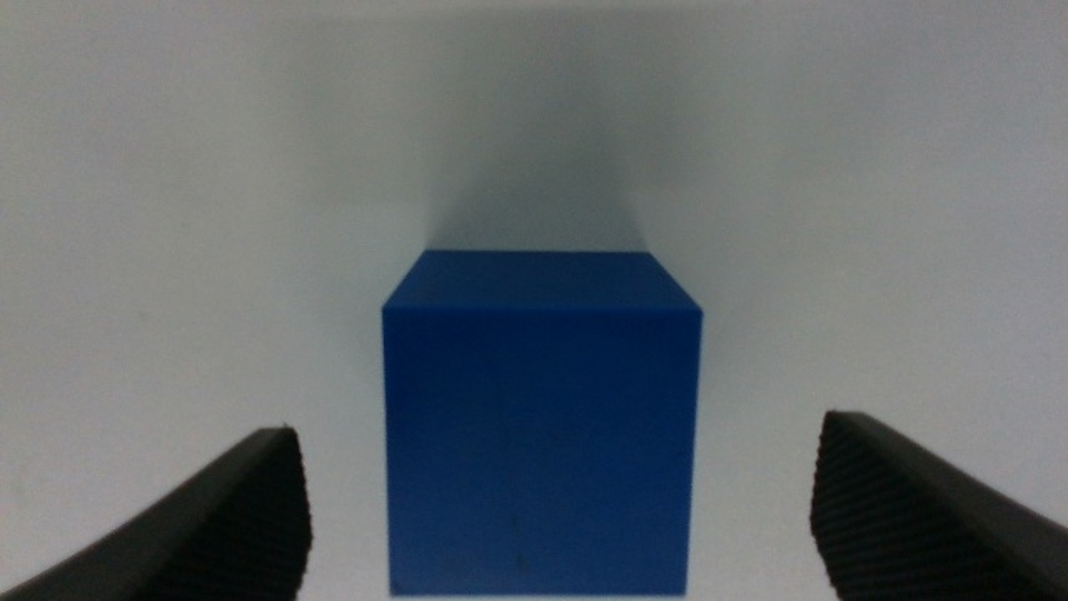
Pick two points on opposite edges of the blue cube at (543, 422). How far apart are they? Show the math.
Physical span ~ 5.2 cm
Opposite edges: (387, 422), (693, 422)
Span in the image = 693 - 387 = 306 px
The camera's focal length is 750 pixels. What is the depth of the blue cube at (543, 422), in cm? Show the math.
Depth = focal length * physical span / span in the image = 750 * 5.2 / 306 = 12.7 cm
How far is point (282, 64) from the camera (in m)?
0.16
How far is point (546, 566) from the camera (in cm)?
13.3
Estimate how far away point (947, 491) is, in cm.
8.9
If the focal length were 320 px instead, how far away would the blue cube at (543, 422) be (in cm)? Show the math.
Depth = focal length * physical span / span in the image = 320 * 5.2 / 306 = 5.4 cm
